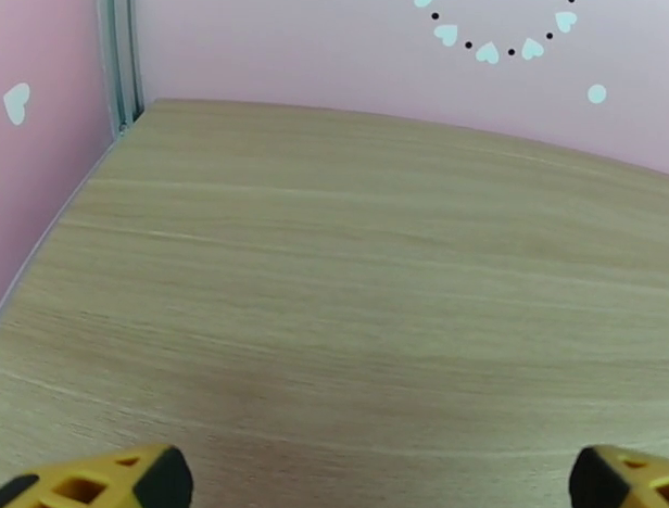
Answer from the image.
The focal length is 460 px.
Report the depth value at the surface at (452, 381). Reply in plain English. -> Estimated at 23.3 cm.
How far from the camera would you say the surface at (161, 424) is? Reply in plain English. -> It's 20.3 cm away.
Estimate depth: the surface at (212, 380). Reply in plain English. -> About 22.5 cm from the camera.
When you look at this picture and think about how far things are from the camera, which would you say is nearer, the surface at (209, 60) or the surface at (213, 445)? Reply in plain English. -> The surface at (213, 445) is closer.
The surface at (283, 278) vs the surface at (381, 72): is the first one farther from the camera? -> no
